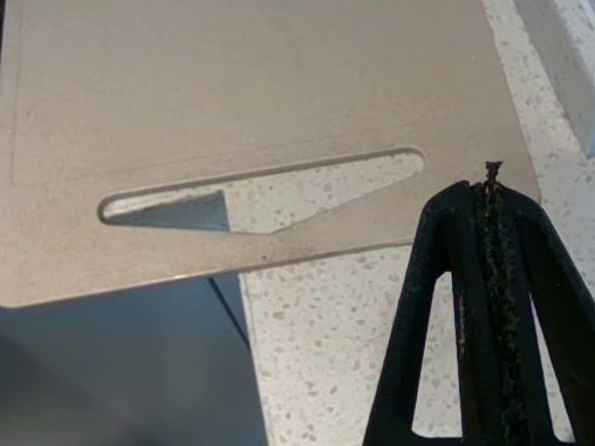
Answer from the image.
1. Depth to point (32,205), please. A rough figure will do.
37 cm
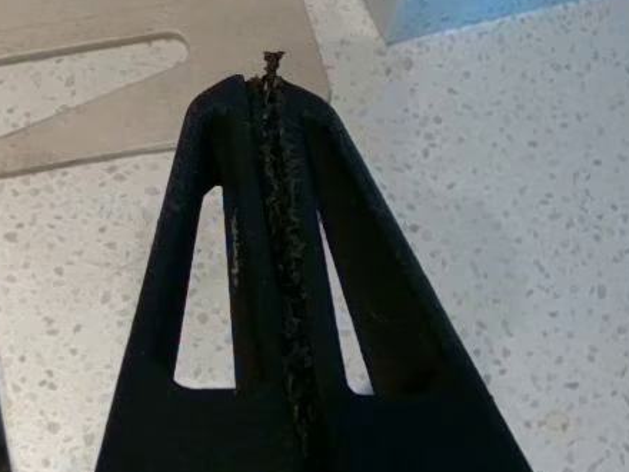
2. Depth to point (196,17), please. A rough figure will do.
35 cm
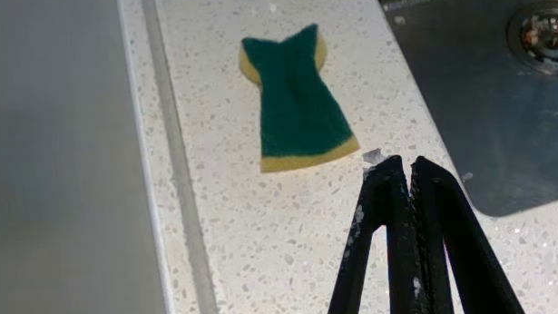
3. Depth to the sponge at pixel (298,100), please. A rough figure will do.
37 cm
